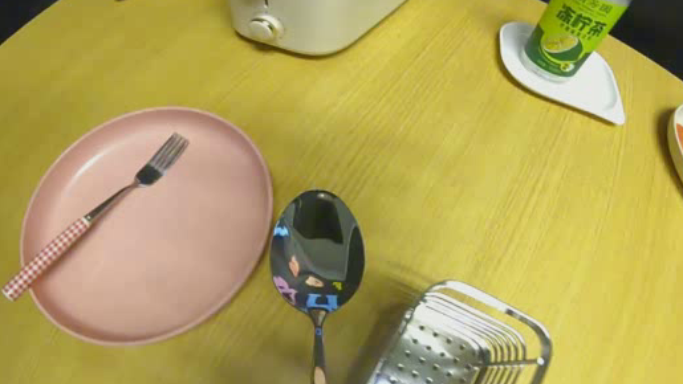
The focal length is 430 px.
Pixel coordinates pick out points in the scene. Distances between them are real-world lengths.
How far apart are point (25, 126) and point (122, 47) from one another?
142 millimetres

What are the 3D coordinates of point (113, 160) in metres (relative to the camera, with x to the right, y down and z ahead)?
(-0.183, -0.040, 0.325)

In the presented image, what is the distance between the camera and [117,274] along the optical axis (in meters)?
0.279

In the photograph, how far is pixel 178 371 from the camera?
0.250 metres

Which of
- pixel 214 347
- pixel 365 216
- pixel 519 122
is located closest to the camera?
pixel 214 347

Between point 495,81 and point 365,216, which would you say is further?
point 495,81

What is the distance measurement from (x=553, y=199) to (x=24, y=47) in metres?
0.653

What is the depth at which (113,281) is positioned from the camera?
0.276 meters

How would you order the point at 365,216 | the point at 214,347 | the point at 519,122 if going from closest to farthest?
the point at 214,347
the point at 365,216
the point at 519,122

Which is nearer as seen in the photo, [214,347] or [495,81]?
[214,347]

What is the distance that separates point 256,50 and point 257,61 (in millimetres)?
20

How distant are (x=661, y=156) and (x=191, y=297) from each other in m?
0.472

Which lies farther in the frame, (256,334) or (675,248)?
(675,248)

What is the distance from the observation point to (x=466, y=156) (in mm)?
348

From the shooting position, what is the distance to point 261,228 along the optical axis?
0.949 feet

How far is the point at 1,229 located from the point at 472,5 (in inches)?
22.39

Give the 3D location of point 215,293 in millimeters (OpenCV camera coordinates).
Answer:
(-83, 73, 269)

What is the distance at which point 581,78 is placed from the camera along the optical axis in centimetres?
40.2

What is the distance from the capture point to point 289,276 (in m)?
0.172

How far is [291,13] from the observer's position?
1.123 ft

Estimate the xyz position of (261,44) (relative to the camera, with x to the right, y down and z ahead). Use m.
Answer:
(-0.076, -0.178, 0.417)

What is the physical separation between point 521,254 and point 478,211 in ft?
0.164

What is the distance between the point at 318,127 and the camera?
0.356m
